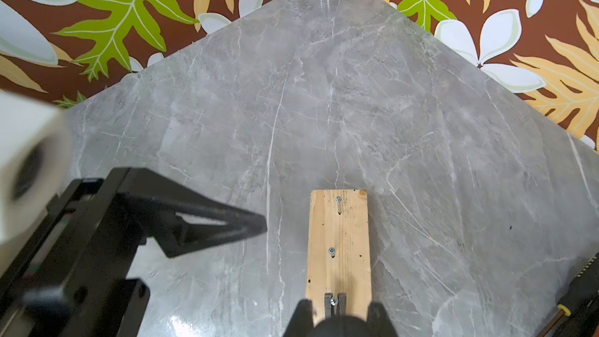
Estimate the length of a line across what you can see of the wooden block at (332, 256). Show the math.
Actual size ≈ 7.7 cm
Opposite edges: (307, 257), (369, 255)
Size in the image = √((369 − 307)² + (257 − 255)²) = 62 px
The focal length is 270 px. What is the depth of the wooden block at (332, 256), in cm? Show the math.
Depth = focal length × actual size ÷ size in the image = 270 × 7.7 ÷ 62 = 33.5 cm
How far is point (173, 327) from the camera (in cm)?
33.8
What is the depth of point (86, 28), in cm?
47.4
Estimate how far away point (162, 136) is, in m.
0.47
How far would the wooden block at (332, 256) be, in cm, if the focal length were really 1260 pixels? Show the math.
Depth = focal length × actual size ÷ size in the image = 1260 × 7.7 ÷ 62 = 156.5 cm
